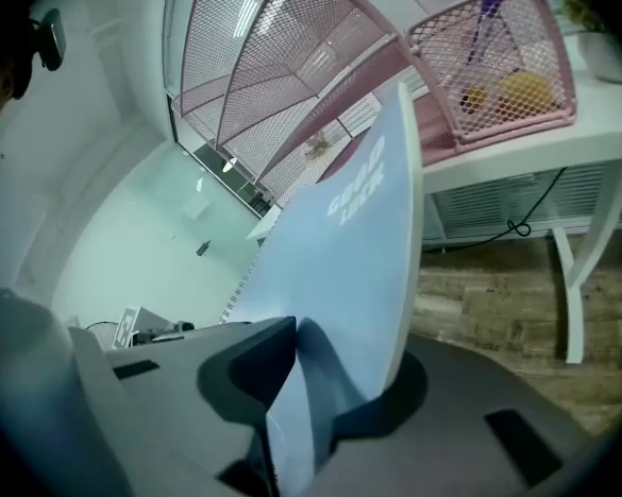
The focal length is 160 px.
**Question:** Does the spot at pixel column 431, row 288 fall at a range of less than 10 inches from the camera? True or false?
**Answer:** False

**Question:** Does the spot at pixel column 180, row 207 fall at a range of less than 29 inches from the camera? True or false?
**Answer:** False

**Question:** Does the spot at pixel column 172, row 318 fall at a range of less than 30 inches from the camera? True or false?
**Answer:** False

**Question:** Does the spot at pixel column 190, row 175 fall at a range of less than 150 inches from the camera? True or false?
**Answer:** True

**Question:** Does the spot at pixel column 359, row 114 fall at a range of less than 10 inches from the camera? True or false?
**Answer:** False

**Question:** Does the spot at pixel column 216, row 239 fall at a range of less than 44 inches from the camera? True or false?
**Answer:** False

